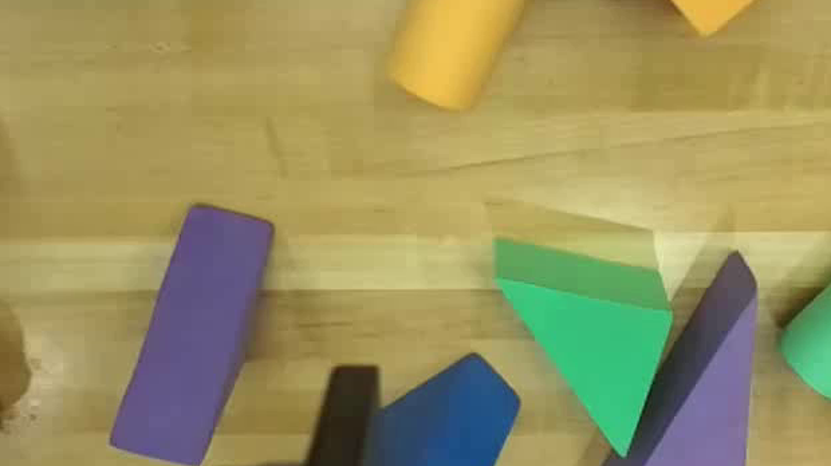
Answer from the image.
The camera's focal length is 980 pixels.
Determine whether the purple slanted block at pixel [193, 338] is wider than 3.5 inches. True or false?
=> false
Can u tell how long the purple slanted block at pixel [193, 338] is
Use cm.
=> about 10.5 centimeters
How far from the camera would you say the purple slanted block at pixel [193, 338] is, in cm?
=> about 39.5 centimeters
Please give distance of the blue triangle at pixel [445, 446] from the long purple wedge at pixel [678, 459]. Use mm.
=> about 100 millimeters
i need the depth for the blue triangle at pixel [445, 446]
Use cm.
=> about 41.2 centimeters
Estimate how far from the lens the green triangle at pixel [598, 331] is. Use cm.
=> about 39.3 centimeters
